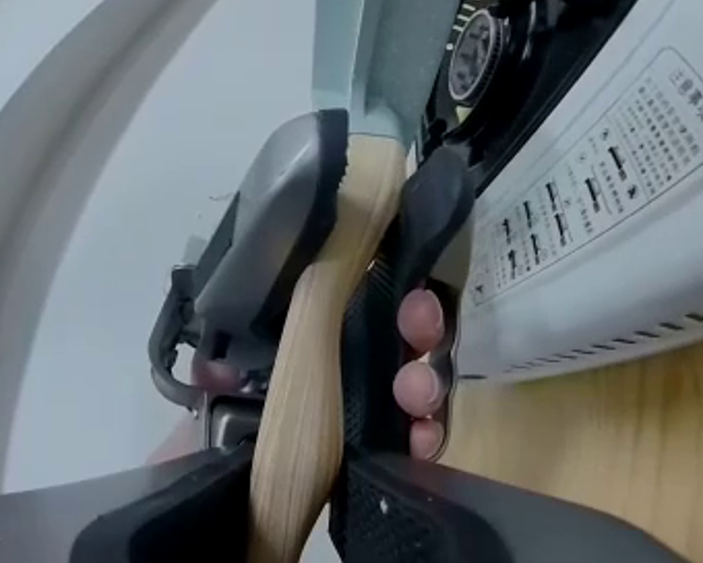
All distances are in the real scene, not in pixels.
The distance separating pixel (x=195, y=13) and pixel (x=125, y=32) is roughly 23.9 cm.
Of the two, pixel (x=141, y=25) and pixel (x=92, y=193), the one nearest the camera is pixel (x=92, y=193).
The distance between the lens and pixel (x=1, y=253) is 34.1 cm.
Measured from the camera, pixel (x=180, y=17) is 67.4 cm away.
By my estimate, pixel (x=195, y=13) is 69.2 cm from the camera.
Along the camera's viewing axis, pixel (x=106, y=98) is 51.0 cm out.
